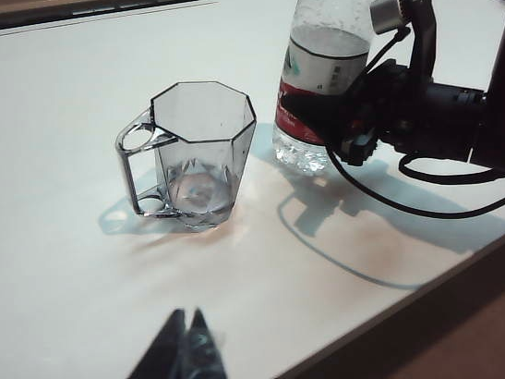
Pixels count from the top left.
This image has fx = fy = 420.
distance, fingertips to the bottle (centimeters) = 27.0
